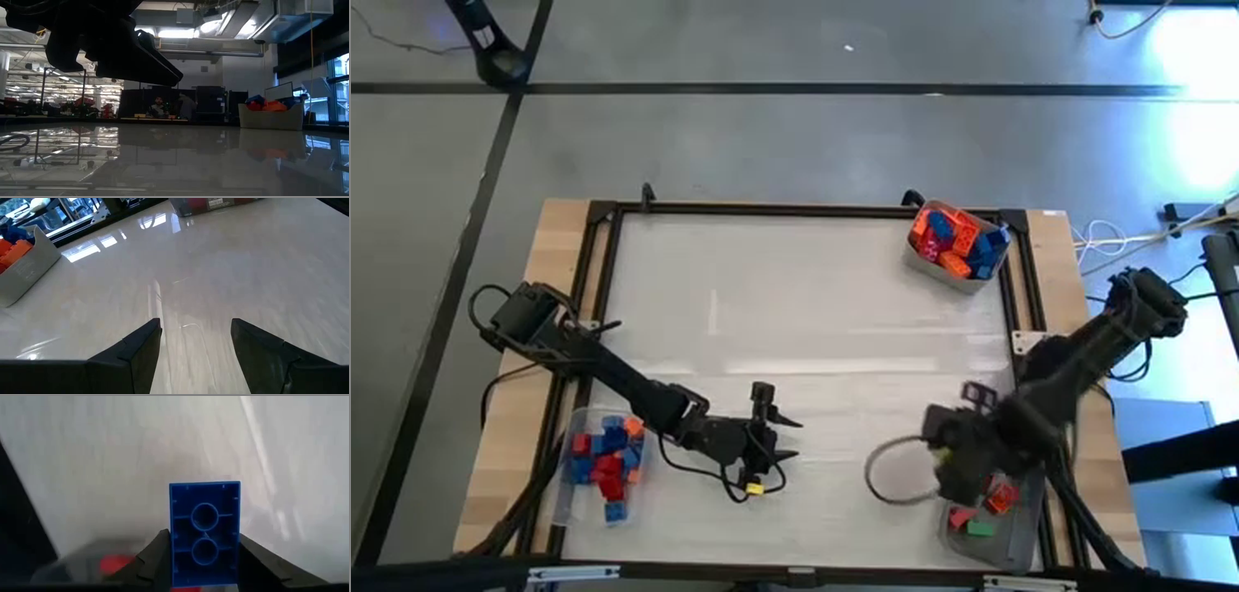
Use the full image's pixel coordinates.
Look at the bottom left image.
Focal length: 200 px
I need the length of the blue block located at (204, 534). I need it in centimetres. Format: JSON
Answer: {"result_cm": 4.8}
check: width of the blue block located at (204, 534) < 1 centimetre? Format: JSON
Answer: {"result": false}
